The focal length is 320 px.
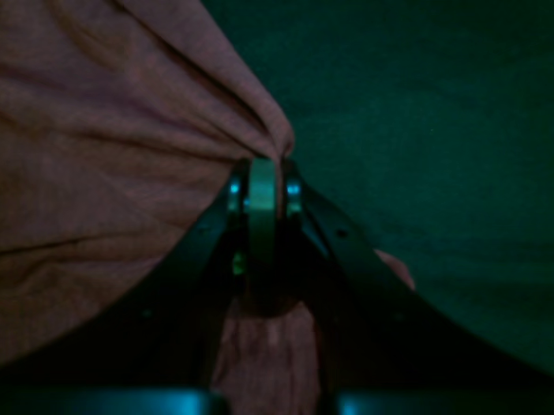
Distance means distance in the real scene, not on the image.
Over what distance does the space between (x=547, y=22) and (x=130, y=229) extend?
238 mm

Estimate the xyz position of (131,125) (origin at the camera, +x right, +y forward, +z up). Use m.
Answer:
(-0.060, 0.128, 0.034)

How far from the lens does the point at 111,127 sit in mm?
127

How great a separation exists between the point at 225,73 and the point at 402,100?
3.66 inches

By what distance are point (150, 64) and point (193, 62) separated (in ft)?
0.059

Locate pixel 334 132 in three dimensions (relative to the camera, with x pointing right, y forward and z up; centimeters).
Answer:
(2.9, 16.2, 3.8)

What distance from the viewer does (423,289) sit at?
0.540ft

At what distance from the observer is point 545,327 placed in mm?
171

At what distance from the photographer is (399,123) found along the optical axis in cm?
16.5

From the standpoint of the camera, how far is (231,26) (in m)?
0.159

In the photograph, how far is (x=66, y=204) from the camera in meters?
0.128

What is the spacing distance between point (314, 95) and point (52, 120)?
11.8 cm

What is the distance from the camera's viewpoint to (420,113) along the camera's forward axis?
6.53 inches

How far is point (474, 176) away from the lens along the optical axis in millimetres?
168

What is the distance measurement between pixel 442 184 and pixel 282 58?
0.344 ft

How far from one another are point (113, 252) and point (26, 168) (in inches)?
1.96

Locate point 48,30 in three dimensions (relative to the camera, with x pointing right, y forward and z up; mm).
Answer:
(-98, 133, 76)

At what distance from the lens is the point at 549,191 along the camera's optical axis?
172mm
